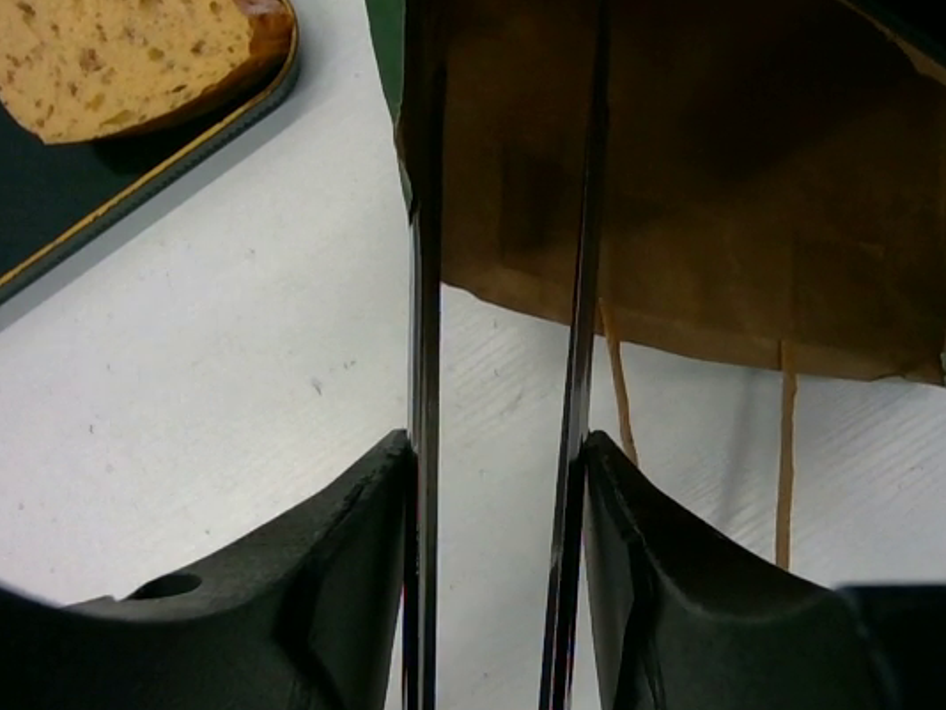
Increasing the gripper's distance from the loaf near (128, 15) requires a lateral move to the right.
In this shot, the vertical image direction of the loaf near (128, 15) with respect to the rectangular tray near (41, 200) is up.
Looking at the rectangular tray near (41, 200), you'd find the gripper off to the right in this shot.
